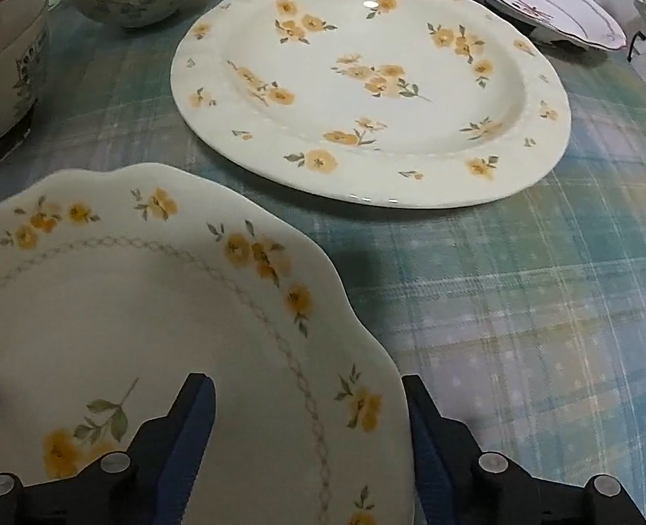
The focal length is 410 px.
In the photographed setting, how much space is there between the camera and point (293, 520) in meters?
0.102

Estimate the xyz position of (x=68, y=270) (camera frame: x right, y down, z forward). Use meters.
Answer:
(-0.099, 0.002, 0.136)

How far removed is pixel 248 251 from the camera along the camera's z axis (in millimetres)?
126

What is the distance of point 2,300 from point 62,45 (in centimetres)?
23.7

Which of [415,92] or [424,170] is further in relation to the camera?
[415,92]

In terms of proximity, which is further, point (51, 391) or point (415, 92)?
point (415, 92)

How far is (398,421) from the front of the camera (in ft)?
0.316

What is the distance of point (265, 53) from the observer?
8.04 inches

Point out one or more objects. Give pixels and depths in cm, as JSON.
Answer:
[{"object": "round flowered plate", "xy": [371, 92], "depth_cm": 20.2}, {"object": "checked tablecloth", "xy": [568, 304], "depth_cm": 15.7}]

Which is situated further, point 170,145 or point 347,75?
point 347,75

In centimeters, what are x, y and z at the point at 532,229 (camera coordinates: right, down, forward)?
(9.9, -1.6, 17.4)

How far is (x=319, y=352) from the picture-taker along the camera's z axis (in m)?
0.114

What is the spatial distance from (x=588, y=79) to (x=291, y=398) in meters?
0.316

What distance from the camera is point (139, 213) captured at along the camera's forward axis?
0.135 metres

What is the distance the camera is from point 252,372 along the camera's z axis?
124mm

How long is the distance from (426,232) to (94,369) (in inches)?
5.65

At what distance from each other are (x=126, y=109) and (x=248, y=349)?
16.3 centimetres

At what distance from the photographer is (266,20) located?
20.8 cm
